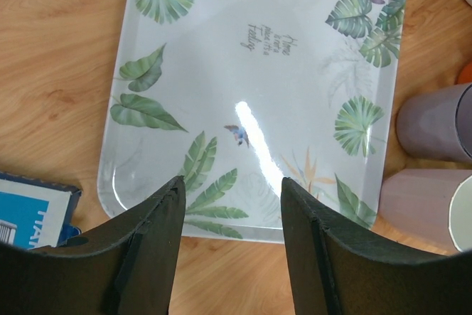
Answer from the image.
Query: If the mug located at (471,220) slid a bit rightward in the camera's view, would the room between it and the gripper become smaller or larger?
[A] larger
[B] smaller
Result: A
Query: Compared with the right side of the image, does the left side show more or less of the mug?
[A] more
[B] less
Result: B
